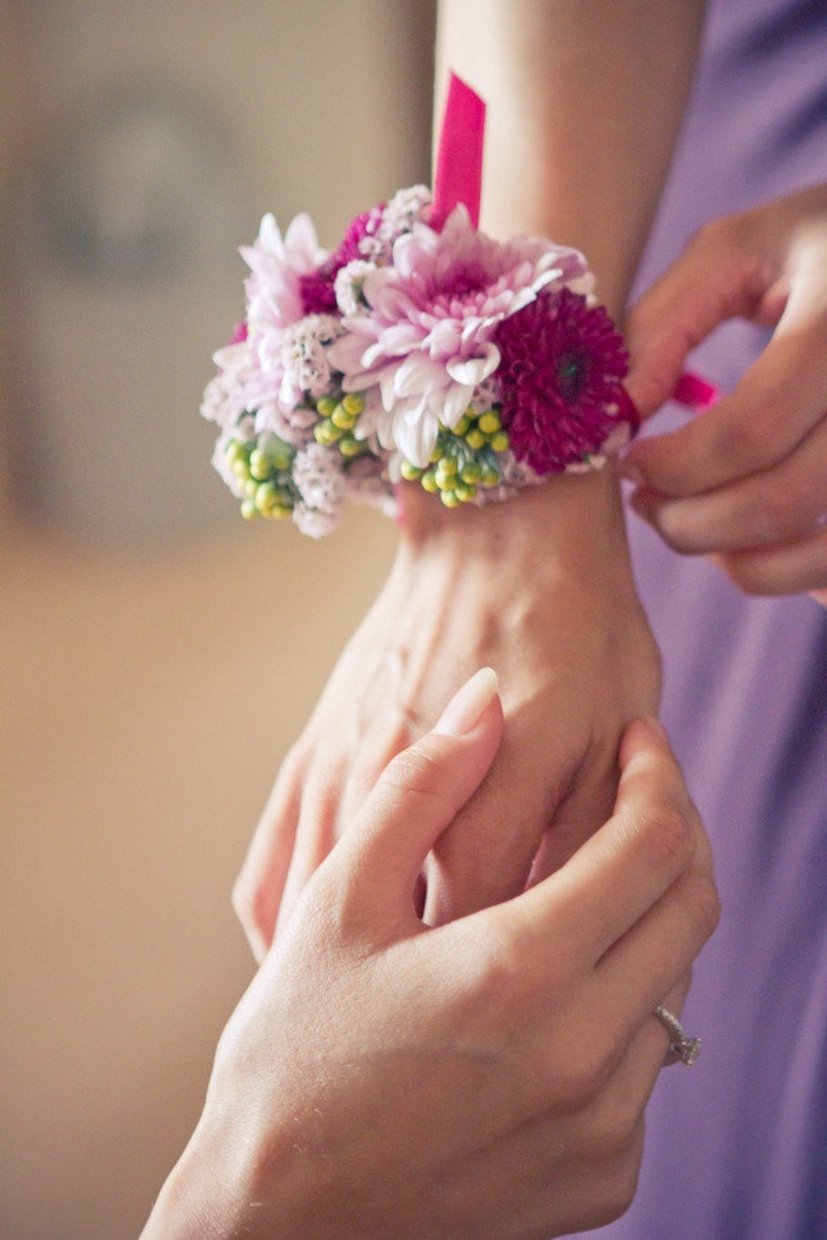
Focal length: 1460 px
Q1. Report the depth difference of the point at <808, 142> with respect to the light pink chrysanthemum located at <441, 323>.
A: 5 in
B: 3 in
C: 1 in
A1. B

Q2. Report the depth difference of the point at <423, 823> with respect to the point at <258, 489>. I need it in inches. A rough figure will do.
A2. -3 in

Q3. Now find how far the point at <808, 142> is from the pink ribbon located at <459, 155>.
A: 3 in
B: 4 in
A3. B

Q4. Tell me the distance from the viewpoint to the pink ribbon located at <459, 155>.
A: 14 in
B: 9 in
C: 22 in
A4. A

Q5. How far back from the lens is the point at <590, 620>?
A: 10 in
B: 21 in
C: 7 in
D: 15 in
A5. D

